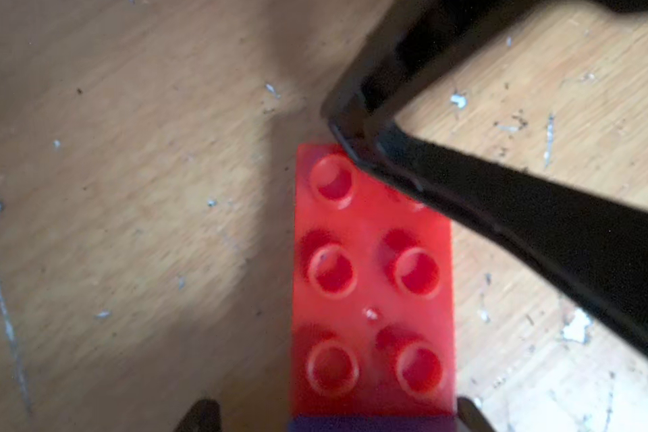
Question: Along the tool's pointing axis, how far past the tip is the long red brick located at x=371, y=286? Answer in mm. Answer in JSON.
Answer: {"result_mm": 7}

